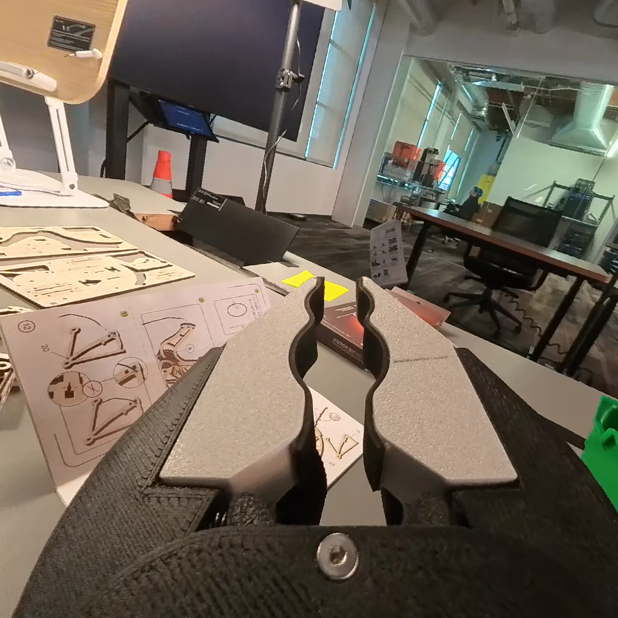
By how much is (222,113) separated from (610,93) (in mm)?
5088

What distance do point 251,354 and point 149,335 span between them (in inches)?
6.05

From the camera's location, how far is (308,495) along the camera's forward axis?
19.4 centimetres

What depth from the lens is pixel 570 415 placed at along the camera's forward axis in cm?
34.4

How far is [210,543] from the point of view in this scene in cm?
5.3

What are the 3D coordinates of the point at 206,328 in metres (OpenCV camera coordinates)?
(-0.069, 0.014, 0.253)

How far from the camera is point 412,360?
89 mm

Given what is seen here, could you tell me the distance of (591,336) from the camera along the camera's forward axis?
181.3 cm

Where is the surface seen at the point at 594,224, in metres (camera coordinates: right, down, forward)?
(4.035, -1.181, 4.595)

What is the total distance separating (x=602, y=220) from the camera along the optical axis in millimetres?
4614

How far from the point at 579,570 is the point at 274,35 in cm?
235.7

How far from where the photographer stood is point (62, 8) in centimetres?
49.7

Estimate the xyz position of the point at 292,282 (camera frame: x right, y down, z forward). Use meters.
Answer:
(-0.020, -0.038, 0.514)

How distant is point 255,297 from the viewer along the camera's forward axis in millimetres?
291

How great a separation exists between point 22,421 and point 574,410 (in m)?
0.470

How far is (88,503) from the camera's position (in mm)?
64

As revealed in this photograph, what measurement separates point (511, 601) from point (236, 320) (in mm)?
244

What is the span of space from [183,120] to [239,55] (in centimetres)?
48.9
